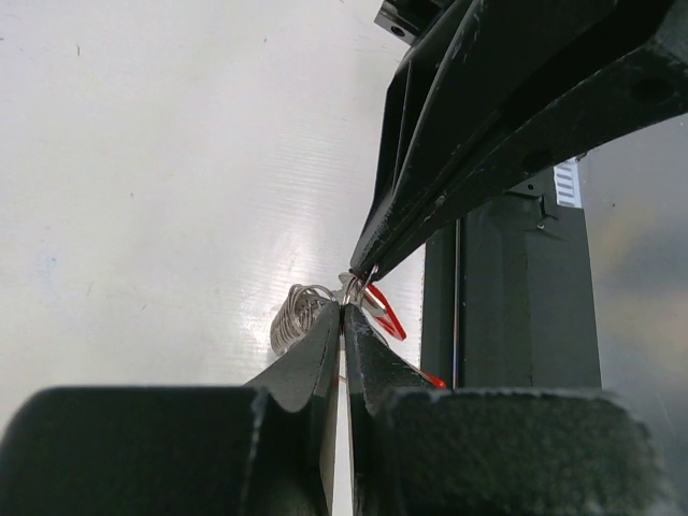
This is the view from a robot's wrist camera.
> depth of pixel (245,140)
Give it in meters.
Looks like 0.390 meters.
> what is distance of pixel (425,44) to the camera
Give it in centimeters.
13.8 centimeters or so.
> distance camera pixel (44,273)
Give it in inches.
About 12.6 inches from the camera.
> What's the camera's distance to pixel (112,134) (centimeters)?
It's about 36.7 centimeters away.
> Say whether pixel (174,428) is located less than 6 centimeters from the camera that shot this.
yes
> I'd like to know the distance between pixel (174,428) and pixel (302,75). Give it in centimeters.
Looks like 44.5 centimeters.
